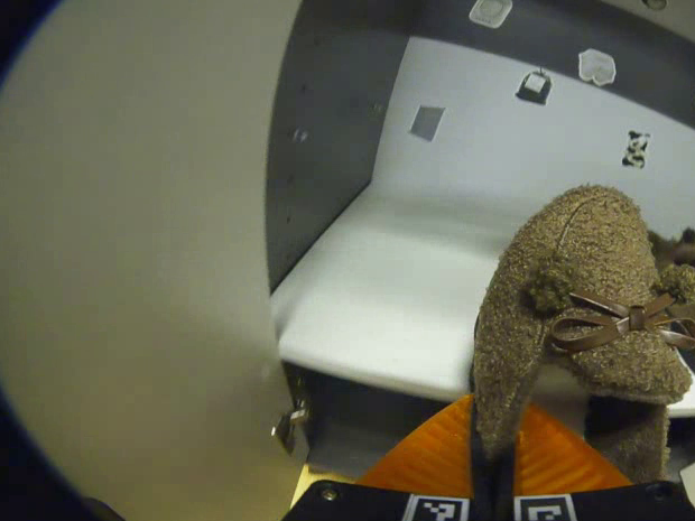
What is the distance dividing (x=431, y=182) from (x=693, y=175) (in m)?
0.210

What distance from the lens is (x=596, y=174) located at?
0.203 m

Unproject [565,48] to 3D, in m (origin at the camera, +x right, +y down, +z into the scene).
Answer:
(0.122, -0.156, 0.158)

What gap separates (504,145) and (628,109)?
0.095 meters

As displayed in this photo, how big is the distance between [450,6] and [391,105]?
89mm

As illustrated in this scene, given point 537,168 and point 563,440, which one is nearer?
point 563,440

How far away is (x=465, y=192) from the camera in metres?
0.253

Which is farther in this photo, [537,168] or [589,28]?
[537,168]

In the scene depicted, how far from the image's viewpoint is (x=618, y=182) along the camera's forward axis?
200 mm

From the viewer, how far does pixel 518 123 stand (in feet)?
0.673

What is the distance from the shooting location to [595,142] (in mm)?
190

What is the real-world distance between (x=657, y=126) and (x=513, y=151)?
0.110 meters

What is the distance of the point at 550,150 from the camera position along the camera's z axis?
0.681 feet

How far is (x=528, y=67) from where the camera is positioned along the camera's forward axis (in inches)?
6.99

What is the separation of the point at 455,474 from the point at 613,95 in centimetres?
25.4

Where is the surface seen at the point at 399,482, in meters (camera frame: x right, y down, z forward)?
(0.007, 0.064, 0.076)

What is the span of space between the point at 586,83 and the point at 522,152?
0.241ft

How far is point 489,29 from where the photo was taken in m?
0.171

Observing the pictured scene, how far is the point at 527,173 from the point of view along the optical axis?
225mm

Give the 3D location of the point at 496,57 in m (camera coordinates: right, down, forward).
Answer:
(0.082, -0.149, 0.182)
